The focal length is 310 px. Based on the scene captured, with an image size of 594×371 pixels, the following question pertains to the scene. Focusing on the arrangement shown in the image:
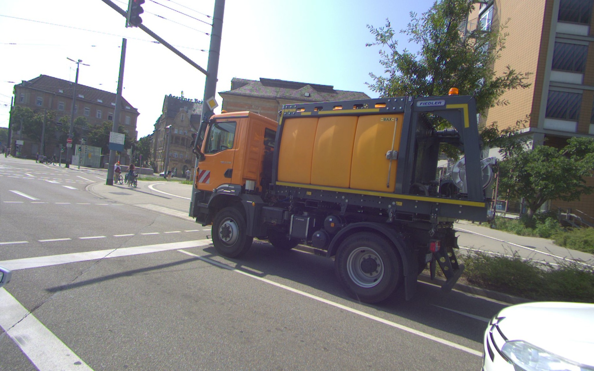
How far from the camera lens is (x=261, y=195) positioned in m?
6.53

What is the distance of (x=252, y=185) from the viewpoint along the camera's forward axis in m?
6.29

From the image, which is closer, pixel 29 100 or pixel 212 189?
pixel 212 189

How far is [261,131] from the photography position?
668 cm

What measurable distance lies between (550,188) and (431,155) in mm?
18894

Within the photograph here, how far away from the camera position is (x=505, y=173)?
75.4 ft

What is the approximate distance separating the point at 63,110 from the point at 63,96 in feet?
10.3

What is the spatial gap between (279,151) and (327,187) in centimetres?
126

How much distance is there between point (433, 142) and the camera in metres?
6.29

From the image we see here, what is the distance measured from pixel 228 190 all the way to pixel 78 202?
9307 mm

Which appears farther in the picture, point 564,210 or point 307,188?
point 564,210

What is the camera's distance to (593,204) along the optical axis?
71.9 feet

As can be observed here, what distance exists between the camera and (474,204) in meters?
3.94

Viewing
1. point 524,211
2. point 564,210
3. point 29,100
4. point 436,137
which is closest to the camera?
point 436,137

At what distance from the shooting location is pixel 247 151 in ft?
20.9

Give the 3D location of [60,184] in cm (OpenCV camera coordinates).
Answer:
(-1464, -56, 1882)

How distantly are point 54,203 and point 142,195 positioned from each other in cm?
655

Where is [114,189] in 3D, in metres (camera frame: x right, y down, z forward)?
(-11.74, -0.26, 19.54)

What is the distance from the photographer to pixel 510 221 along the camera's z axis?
2181 centimetres

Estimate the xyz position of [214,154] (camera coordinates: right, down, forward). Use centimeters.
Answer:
(-185, -84, 674)

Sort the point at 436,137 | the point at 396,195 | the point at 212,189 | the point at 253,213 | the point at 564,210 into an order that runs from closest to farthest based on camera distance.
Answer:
1. the point at 396,195
2. the point at 253,213
3. the point at 436,137
4. the point at 212,189
5. the point at 564,210

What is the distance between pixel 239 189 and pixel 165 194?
15.2m

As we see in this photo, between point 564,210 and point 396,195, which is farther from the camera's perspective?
point 564,210
